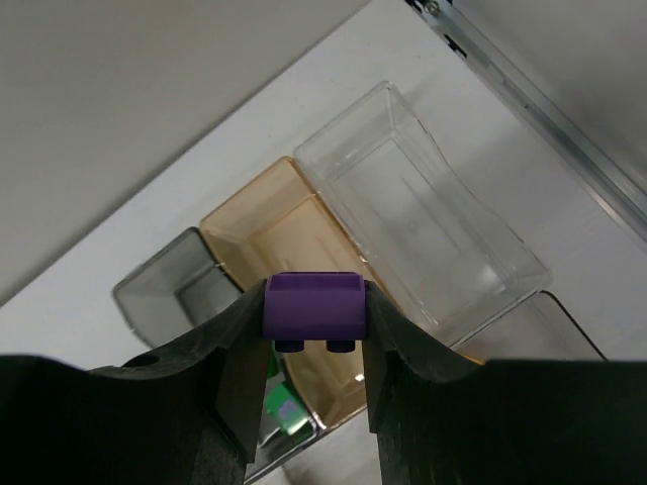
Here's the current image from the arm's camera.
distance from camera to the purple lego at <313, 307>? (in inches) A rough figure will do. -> 5 inches
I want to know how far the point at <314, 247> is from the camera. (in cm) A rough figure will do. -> 32 centimetres
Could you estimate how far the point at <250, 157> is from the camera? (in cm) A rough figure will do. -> 34 centimetres
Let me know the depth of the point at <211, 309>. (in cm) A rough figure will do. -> 33 centimetres
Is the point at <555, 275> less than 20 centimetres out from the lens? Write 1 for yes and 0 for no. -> 0
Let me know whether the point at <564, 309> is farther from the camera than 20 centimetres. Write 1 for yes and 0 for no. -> 1
